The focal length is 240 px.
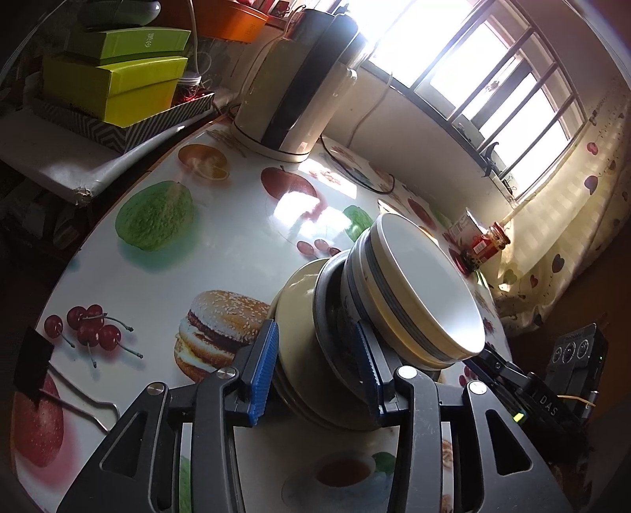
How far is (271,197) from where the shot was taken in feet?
0.921

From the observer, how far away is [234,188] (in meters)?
0.256

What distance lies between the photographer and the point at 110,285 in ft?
0.436

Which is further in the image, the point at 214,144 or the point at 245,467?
the point at 214,144

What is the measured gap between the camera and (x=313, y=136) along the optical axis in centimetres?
34.4

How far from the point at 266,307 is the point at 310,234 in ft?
0.374

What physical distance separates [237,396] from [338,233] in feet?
0.841

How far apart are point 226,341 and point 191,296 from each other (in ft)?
0.144

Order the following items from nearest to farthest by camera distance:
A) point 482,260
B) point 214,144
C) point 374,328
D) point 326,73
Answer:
point 374,328 → point 326,73 → point 214,144 → point 482,260

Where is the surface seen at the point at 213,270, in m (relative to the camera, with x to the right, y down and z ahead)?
(-0.083, 0.005, 0.189)

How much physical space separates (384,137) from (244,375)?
2.110 ft

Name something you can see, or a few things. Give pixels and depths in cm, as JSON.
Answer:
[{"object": "dark-rimmed dish", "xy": [327, 300], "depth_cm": 14.0}, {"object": "desk", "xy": [158, 276], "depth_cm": 16.0}]

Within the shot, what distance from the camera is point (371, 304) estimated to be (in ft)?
0.364

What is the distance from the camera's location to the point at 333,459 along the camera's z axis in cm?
14.2

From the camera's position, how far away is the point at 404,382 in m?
0.073

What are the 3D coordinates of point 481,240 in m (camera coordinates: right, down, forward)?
(0.404, -0.058, 0.480)

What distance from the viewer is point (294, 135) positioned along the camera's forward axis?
1.043 feet

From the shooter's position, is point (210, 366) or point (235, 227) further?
point (235, 227)
